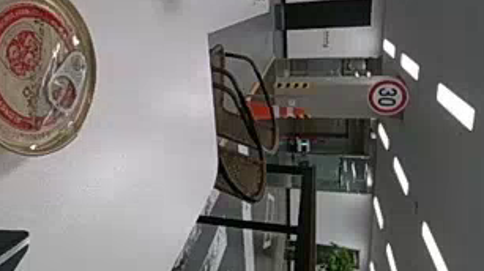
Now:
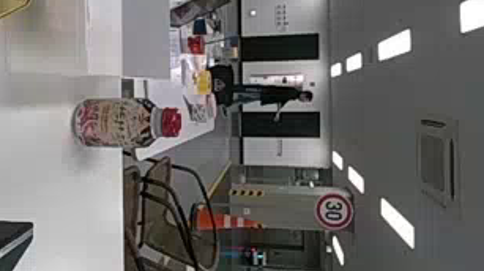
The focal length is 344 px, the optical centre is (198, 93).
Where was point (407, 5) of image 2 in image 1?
out of view
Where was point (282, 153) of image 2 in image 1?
[329, 44]
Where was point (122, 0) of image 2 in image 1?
out of view
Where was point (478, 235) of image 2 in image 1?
out of view
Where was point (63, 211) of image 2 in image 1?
[158, 58]
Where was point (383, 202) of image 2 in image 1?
[441, 87]
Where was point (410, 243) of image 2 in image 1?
[469, 125]
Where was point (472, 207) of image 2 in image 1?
out of view
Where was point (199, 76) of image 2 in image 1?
out of view
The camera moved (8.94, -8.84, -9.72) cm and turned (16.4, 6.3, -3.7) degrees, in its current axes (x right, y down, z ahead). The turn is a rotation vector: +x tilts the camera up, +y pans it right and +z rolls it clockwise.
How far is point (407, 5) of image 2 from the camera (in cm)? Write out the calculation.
In image 1: out of view, so can't triangulate
Estimated depth ~ 398.0 cm
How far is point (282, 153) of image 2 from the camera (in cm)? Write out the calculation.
In image 1: (329, 44)
Lens distortion: small
Without the rotation = (329, 44) rotated by (-16.4, -6.3, 3.7) degrees = (287, 150)
Disparity in x = 287 - 282 = 5 px, too small to triangulate
Estimated depth ~ 733.1 cm
